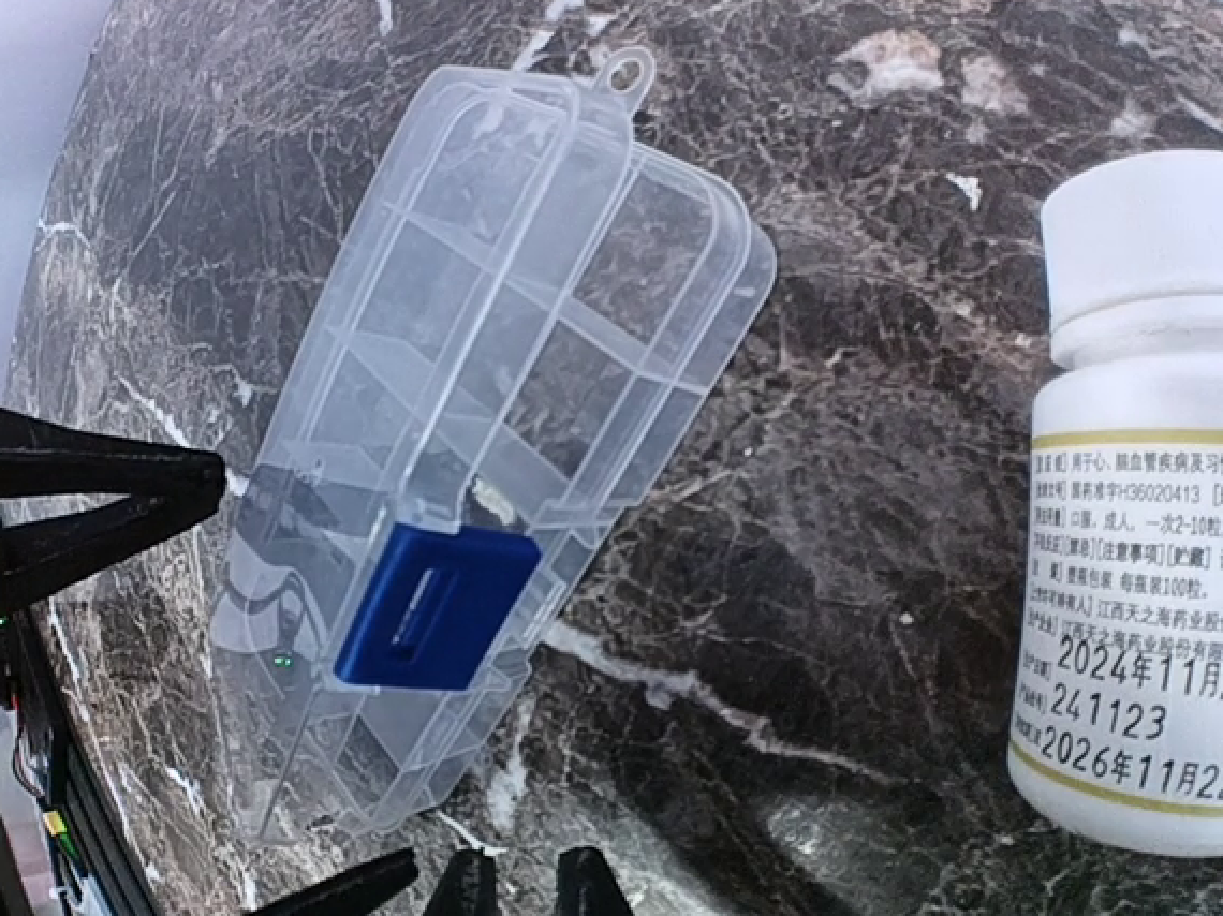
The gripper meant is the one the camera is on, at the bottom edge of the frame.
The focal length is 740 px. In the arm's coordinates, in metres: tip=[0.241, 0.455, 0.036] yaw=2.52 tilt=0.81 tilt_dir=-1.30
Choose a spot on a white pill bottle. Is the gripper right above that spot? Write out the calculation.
White pill bottle: at (1123, 691)
Where the gripper would land: (617, 827)
Gap right in the image ~ 0.068 m
Gap up in the image ~ 0.035 m
Image right, in the arm's axes = (cos(yaw), sin(yaw)) = (cos(2.52), sin(2.52)) = (-0.813, 0.582)
Image up, in the arm's axes = (-sin(yaw), cos(yaw)) = (-0.582, -0.813)
Move = gap right * image right + gap up * image up = 0.068 * (-0.813, 0.582) + 0.035 * (-0.582, -0.813) = (-0.076, 0.011) m
New position = tip + move = (0.241, 0.455) + (-0.076, 0.011) = (0.165, 0.466) m
Length of the move = sqrt((-0.076)**2 + 0.011**2) = 0.077 m
Lined up (within 0.02 m)? 0.077 >= 0.02, so no
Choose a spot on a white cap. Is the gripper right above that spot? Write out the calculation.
White cap: at (1136, 230)
Where the gripper would land: (617, 827)
Gap right in the image ~ 0.072 m
Gap up in the image ~ 0.073 m
Image right, in the arm's axes = (cos(yaw), sin(yaw)) = (cos(2.52), sin(2.52)) = (-0.813, 0.582)
Image up, in the arm's axes = (-sin(yaw), cos(yaw)) = (-0.582, -0.813)
Move = gap right * image right + gap up * image up = 0.072 * (-0.813, 0.582) + 0.073 * (-0.582, -0.813) = (-0.101, -0.017) m
New position = tip + move = (0.241, 0.455) + (-0.101, -0.017) = (0.140, 0.438) m
Length of the move = sqrt((-0.101)**2 + (-0.017)**2) = 0.102 m
Lined up (within 0.02 m)? 0.102 >= 0.02, so no
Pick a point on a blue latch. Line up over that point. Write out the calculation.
Blue latch: at (440, 599)
Where the gripper would land: (617, 827)
Gap right in the image ~ -0.007 m
Gap up in the image ~ 0.041 m
Image right, in the arm's axes = (cos(yaw), sin(yaw)) = (cos(2.52), sin(2.52)) = (-0.813, 0.582)
Image up, in the arm's axes = (-sin(yaw), cos(yaw)) = (-0.582, -0.813)
Move = gap right * image right + gap up * image up = -0.007 * (-0.813, 0.582) + 0.041 * (-0.582, -0.813) = (-0.018, -0.037) m
New position = tip + move = (0.241, 0.455) + (-0.018, -0.037) = (0.223, 0.418) m
Length of the move = sqrt((-0.018)**2 + (-0.037)**2) = 0.041 m
Lined up already (within 0.02 m)? 0.041 >= 0.02, so no
